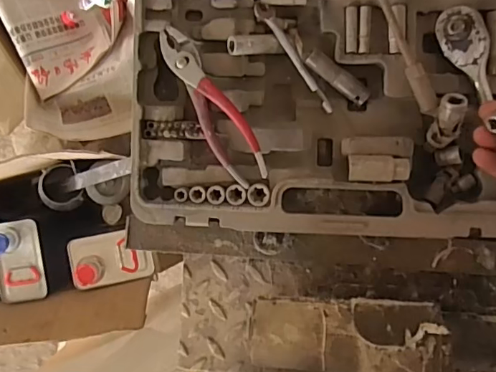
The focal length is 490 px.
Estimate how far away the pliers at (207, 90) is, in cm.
53.1
